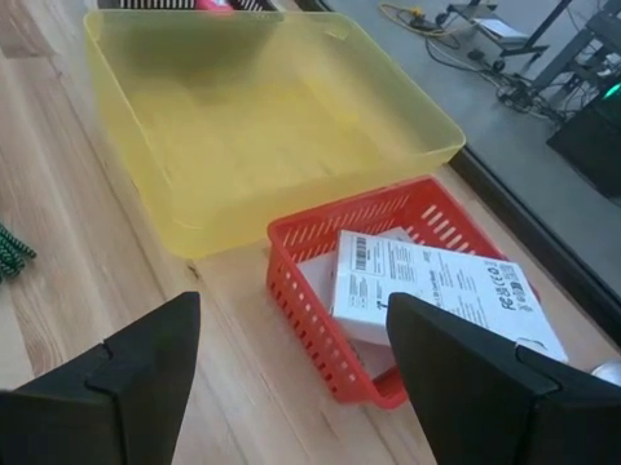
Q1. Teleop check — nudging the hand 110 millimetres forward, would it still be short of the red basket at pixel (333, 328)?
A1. No.

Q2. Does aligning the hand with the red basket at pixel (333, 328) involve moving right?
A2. Yes.

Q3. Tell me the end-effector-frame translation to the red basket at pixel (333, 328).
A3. Right: 28 millimetres, then down: 63 millimetres, then forward: 86 millimetres.

